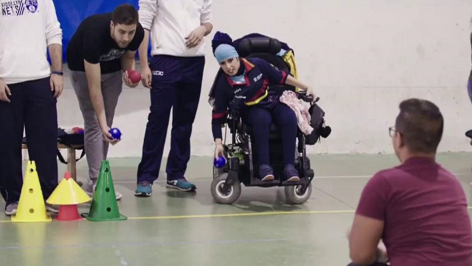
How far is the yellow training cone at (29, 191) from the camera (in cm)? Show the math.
Edge pixels: (31, 161), (31, 222)
Real size ≈ 34.3 cm
Apparent size = 222 - 161 = 61 px
Focal length ≈ 1480 px
Depth = focal length · real size / apparent size = 1480 · 34.3 / 61 = 832.2 cm
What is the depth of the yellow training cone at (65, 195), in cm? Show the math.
Edge pixels: (79, 185), (57, 220)
Real size ≈ 23.0 cm
Apparent size = √((79 - 57)² + (220 - 185)²) = 41 px
Depth = focal length · real size / apparent size = 1480 · 23.0 / 41 = 830.2 cm
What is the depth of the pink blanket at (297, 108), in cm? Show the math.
Edge pixels: (283, 91), (311, 132)
Real size ≈ 30.6 cm
Apparent size = √((311 - 283)² + (132 - 91)²) = 50 px
Depth = focal length · real size / apparent size = 1480 · 30.6 / 50 = 905.8 cm
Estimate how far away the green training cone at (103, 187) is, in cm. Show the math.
Edge pixels: (104, 160), (123, 220)
Real size ≈ 35.7 cm
Apparent size = √((123 - 104)² + (220 - 160)²) = 63 px
Depth = focal length · real size / apparent size = 1480 · 35.7 / 63 = 838.7 cm
